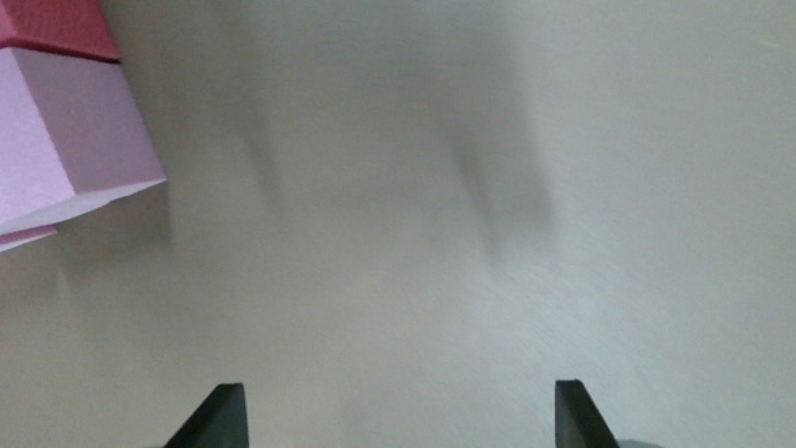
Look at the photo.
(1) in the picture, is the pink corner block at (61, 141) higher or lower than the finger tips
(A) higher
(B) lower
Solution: A
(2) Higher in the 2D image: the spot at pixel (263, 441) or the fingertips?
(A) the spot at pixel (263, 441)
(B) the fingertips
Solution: B
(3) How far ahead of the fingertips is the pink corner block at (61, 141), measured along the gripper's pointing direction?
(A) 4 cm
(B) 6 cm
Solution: A
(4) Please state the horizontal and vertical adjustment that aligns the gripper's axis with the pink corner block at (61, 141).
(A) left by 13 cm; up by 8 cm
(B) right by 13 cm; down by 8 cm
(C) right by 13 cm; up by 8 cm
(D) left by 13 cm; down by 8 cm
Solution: A
